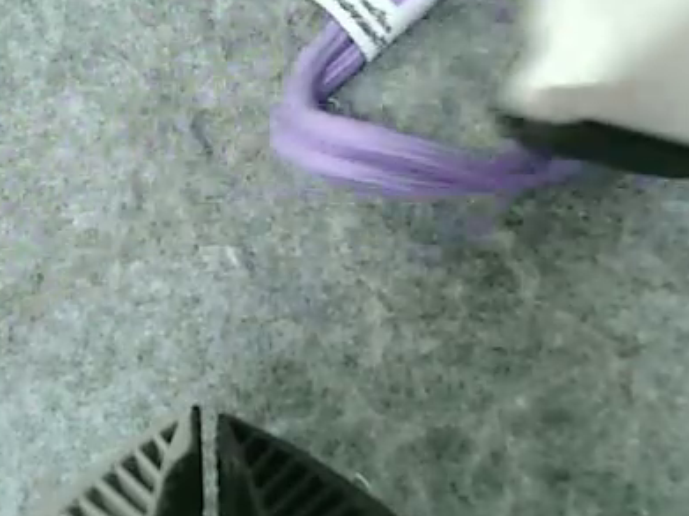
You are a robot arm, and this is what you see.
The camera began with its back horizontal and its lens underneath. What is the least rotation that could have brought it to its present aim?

17°

